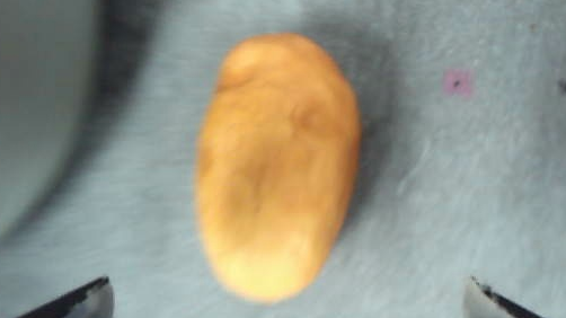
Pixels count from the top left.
Input: how far do the fingers have to go forward to get to the brown-orange oval potato at <279, 144>
Roughly is fine. Write numbers in words.
Output: Four centimetres
Input: In this camera frame, is the brown-orange oval potato at <279, 144> above or below where the gripper is pointing, i.e. should it move up or down?
Output: Up
